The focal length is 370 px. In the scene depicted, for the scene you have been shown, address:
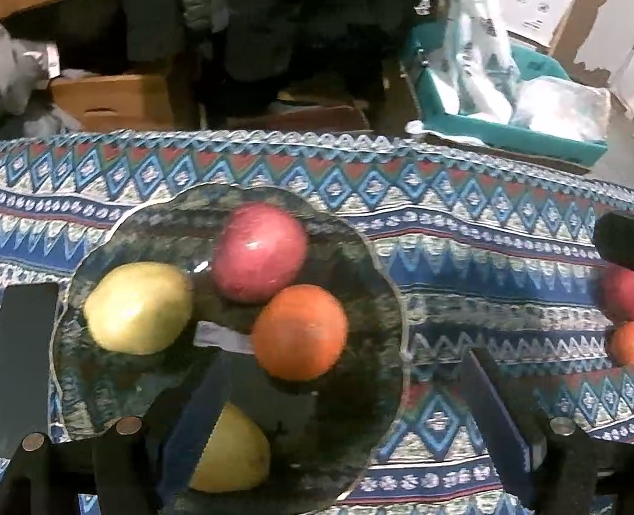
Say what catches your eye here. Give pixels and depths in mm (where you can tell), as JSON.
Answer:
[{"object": "small orange", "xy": [629, 342], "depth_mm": 252}, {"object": "tablecloth", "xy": [466, 269], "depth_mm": 289}, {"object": "red apple", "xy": [260, 258], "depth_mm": 230}, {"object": "teal bin", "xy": [502, 132], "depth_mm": 448}, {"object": "yellow pear", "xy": [138, 308], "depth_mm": 214}, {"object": "black phone", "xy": [21, 365]}]

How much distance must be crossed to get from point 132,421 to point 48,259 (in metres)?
0.289

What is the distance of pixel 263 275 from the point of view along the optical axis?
233mm

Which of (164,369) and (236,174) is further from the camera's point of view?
(236,174)

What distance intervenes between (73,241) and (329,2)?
48.8 centimetres

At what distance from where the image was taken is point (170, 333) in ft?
0.755

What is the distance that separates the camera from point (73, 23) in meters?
0.555

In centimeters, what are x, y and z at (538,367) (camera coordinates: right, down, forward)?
(18.8, 9.5, 26.3)

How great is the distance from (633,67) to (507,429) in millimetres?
2092

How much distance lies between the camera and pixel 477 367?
3.74 inches

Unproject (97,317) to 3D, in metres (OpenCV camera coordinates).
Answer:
(-0.146, 0.040, 0.210)

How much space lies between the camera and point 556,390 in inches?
10.04

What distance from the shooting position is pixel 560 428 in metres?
0.064

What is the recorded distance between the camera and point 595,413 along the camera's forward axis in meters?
0.245

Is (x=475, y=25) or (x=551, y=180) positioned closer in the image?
(x=551, y=180)

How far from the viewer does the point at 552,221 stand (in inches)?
13.49

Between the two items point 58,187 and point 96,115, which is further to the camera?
point 96,115

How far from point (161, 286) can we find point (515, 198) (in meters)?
0.342
